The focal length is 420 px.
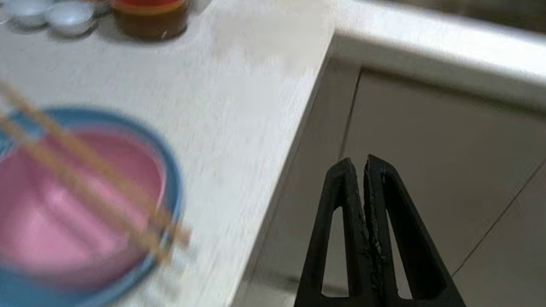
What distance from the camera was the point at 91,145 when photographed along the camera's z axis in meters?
0.310

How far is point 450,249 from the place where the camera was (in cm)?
87.3

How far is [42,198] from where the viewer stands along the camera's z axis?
0.312m

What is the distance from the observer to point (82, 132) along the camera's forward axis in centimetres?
30.9

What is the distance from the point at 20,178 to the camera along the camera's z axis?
0.303 m

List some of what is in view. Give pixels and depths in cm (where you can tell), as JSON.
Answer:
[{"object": "pink bowl", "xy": [65, 208]}, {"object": "chopsticks", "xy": [86, 152], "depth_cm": 30.4}]

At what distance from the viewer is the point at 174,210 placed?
11.66 inches

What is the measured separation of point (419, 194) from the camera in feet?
2.489
